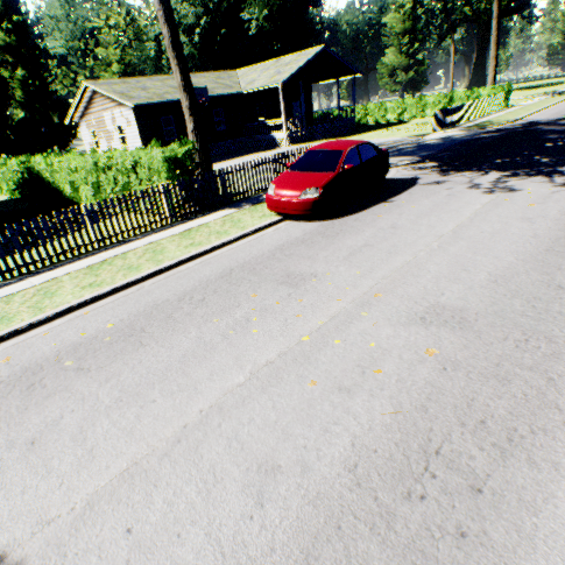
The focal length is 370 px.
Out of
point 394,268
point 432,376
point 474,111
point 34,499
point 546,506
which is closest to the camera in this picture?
point 546,506

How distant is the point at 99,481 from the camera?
10.7ft

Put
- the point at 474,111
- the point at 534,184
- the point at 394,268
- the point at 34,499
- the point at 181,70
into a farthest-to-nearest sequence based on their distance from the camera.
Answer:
the point at 474,111 → the point at 181,70 → the point at 534,184 → the point at 394,268 → the point at 34,499

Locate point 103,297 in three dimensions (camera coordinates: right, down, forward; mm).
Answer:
(-3627, 319, 7298)

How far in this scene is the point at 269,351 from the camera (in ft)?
16.2

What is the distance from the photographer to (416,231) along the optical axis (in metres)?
8.59

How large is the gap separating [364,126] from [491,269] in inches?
1473

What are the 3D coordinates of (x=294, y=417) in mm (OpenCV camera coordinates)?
(116, 1406, 3777)

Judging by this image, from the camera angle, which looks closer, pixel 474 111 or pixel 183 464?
pixel 183 464

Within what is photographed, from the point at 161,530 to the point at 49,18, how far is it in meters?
104

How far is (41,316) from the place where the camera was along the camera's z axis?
6.59 metres

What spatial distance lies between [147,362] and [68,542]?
244 cm

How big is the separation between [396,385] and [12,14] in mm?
69333

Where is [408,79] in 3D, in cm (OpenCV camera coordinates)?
(2631, -4249, 8433)

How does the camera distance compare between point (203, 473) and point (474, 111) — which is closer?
point (203, 473)

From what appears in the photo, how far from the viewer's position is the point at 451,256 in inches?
278

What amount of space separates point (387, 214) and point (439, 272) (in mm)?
3832

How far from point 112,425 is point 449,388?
3.66 m

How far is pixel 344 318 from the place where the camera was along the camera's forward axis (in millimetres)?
5490

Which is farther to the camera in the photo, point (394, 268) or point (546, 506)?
point (394, 268)

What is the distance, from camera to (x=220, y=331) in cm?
555

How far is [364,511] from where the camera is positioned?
9.19 ft

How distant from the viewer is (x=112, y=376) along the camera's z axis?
15.7ft
